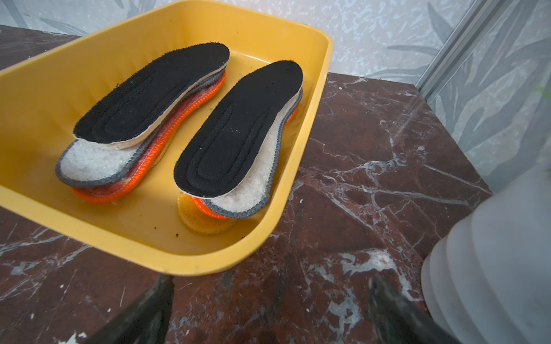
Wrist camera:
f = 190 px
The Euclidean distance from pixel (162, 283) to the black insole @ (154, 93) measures 20cm.
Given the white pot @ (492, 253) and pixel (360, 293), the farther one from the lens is pixel (360, 293).
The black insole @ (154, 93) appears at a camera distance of 21cm.
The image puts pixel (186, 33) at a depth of 32cm.
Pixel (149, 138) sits 19cm from the camera.
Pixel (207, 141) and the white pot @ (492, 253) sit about 21cm from each other.
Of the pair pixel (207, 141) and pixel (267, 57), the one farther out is pixel (267, 57).
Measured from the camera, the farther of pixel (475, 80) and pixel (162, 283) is pixel (475, 80).
